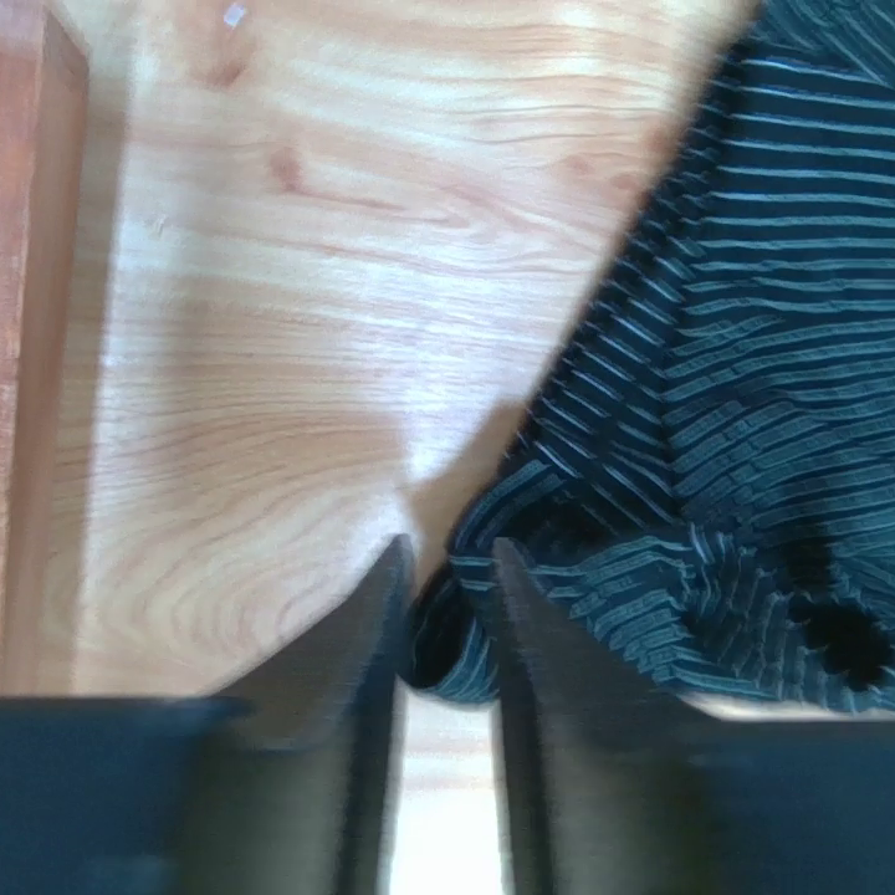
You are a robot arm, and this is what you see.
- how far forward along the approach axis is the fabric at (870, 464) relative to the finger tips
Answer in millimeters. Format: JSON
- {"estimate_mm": 52}
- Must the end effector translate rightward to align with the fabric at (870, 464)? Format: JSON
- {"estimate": true}
